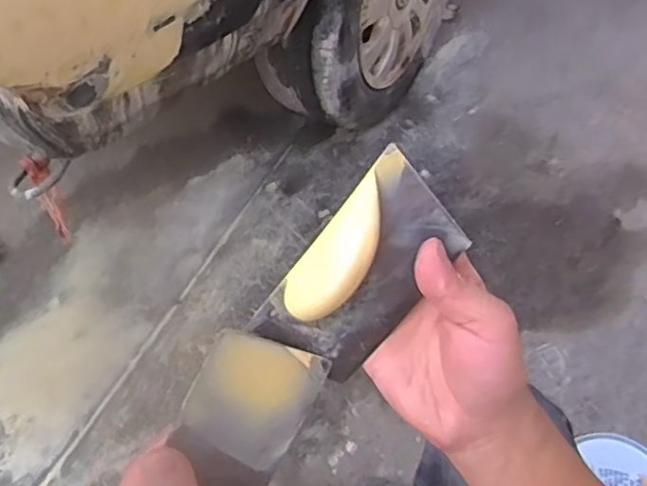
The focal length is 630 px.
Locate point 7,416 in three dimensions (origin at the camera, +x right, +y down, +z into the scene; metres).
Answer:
(-0.512, 0.280, 1.013)

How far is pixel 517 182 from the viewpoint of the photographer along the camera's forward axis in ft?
4.088

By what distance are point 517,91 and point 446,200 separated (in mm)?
331

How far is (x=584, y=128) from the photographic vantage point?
4.321 feet

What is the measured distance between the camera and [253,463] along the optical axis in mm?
342

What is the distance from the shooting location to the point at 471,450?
0.339m

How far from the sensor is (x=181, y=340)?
1.043 m

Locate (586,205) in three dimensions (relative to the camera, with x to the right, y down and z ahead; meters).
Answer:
(0.498, -0.071, 1.184)

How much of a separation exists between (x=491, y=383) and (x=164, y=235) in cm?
97.7

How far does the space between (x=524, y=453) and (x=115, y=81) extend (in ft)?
1.776

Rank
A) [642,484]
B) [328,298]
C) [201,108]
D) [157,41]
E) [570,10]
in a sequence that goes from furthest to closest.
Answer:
[570,10] > [201,108] > [642,484] > [157,41] > [328,298]

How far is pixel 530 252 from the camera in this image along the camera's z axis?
1168 mm

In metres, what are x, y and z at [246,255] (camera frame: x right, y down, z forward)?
(-0.143, 0.024, 1.161)

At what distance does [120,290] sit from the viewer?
3.641 ft

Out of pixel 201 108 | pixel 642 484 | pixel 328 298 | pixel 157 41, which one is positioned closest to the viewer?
pixel 328 298

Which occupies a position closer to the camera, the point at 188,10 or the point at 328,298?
the point at 328,298

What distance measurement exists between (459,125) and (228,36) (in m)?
0.681

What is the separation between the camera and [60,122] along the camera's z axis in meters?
0.662

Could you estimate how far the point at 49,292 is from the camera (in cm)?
114.5

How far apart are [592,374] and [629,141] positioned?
21.60 inches

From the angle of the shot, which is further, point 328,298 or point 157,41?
point 157,41

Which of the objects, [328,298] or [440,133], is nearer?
[328,298]

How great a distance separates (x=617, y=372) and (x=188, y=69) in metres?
0.787
